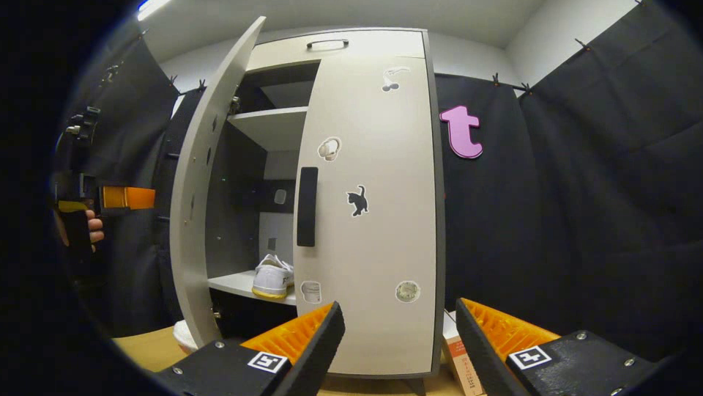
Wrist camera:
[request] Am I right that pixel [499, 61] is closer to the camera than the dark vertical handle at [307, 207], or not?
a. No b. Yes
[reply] a.
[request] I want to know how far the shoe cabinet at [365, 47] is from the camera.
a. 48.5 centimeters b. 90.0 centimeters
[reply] a.
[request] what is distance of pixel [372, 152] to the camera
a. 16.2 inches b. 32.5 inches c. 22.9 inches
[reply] a.
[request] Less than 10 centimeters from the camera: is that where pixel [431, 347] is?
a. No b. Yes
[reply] a.
